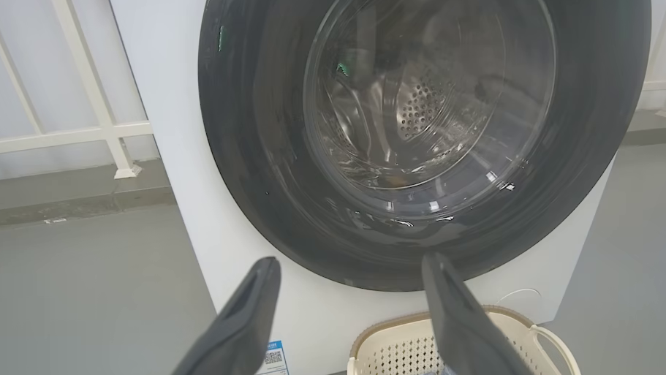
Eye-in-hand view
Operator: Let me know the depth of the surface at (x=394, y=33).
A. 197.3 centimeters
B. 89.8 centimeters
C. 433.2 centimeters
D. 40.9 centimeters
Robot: D.
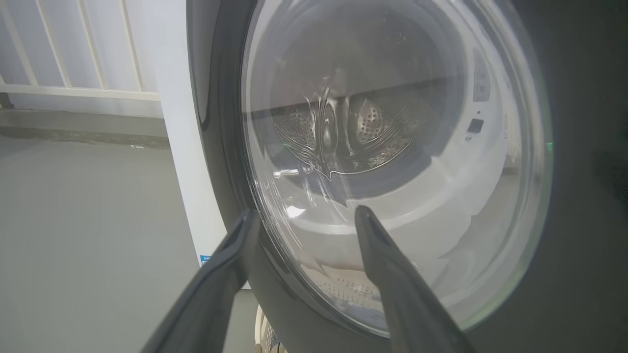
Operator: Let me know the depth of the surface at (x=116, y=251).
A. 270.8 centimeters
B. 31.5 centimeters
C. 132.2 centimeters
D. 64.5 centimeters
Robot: D.
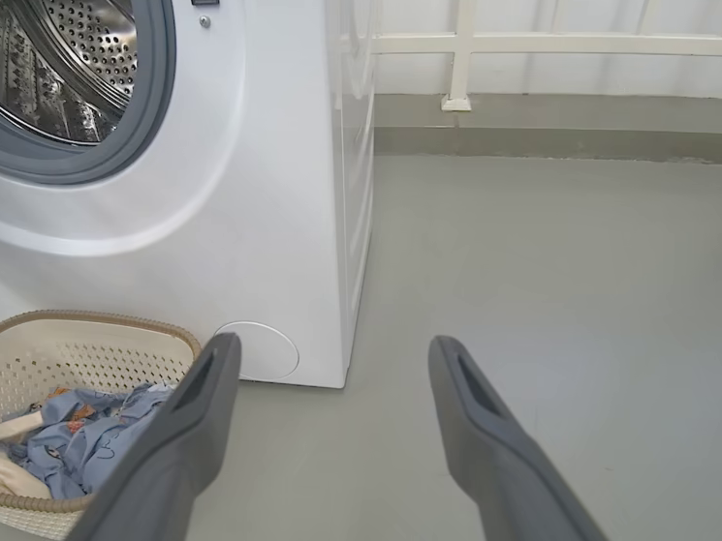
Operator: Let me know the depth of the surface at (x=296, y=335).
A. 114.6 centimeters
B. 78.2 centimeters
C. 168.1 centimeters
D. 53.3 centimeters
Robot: D.
